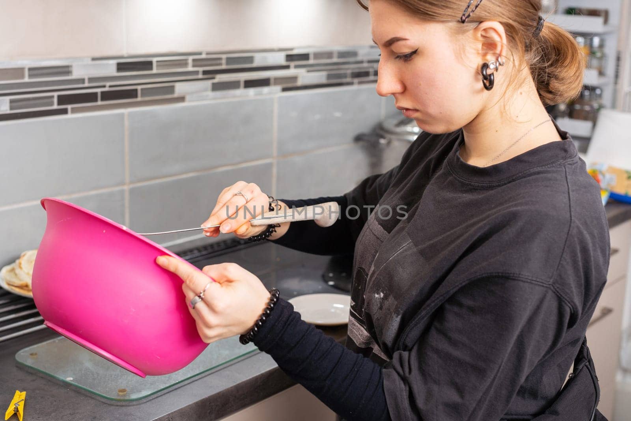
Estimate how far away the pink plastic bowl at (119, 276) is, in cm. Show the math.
Edge pixels: (34, 260), (207, 346)
True size ≈ 21.4 cm
Size in the image = sqrt((207 - 34)^2 + (346 - 260)^2) = 193 px
Focal length ≈ 670 px
Depth = focal length * true size / size in the image = 670 * 21.4 / 193 = 74.3 cm
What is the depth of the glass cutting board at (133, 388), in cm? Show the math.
Edge pixels: (18, 352), (255, 352)
True size ≈ 36.9 cm
Size in the image = 255 - 18 = 237 px
Depth = focal length * true size / size in the image = 670 * 36.9 / 237 = 104.3 cm
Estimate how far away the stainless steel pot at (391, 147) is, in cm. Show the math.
Edge pixels: (367, 161), (421, 130)
True size ≈ 17.6 cm
Size in the image = sqrt((421 - 367)^2 + (161 - 130)^2) = 62 px
Depth = focal length * true size / size in the image = 670 * 17.6 / 62 = 190.2 cm
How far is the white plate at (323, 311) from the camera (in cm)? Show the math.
Edge pixels: (288, 301), (350, 301)
True size ≈ 12.1 cm
Size in the image = 350 - 288 = 62 px
Depth = focal length * true size / size in the image = 670 * 12.1 / 62 = 130.8 cm
